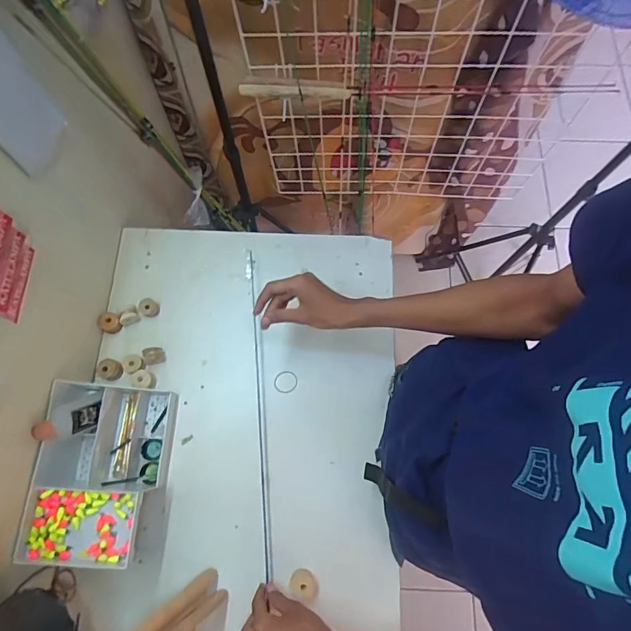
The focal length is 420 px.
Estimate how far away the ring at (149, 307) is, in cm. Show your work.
Opposite edges: (136, 307), (160, 307)
Actual size ≈ 4.0 cm
Size in pixels = 160 - 136 = 24 px
Distance = focal length · actual size / size in pixels = 420 · 4.0 / 24 = 70.0 cm
